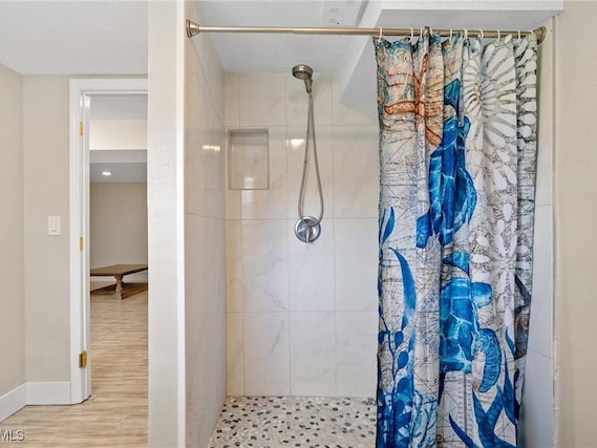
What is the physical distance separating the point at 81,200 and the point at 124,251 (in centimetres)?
560

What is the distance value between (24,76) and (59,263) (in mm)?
1210

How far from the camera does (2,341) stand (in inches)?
75.4

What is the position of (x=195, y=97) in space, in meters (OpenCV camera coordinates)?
(-0.43, -0.53, 1.40)

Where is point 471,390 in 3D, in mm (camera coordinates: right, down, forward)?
(654, 633, 1297)

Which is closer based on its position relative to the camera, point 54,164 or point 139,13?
point 139,13

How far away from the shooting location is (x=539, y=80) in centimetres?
136

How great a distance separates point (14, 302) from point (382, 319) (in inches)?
85.7

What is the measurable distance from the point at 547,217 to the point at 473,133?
1.39 ft

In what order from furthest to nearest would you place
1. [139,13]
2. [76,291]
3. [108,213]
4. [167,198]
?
[108,213], [76,291], [139,13], [167,198]

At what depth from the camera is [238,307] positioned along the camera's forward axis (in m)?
2.13

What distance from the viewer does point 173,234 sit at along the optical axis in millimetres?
1194

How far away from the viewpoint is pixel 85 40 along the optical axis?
173cm

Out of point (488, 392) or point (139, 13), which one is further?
point (139, 13)

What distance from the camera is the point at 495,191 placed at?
131 centimetres

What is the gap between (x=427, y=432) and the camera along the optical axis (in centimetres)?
127

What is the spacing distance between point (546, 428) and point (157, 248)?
1.60 meters

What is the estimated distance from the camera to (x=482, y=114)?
4.28 feet

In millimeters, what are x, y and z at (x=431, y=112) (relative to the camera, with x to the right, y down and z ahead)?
(501, -420, 1287)

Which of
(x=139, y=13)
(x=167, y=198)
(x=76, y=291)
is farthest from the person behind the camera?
(x=76, y=291)

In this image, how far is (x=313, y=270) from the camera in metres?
2.15

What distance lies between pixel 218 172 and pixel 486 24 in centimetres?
140

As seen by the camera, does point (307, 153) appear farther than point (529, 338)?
Yes
